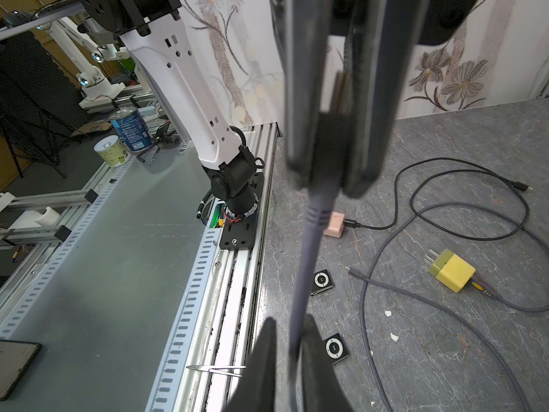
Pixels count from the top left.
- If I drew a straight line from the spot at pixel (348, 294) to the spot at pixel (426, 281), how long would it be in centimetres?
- 12.0cm.
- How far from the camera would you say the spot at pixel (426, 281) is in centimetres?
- 35.1cm.
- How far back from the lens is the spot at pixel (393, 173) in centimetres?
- 49.3cm.
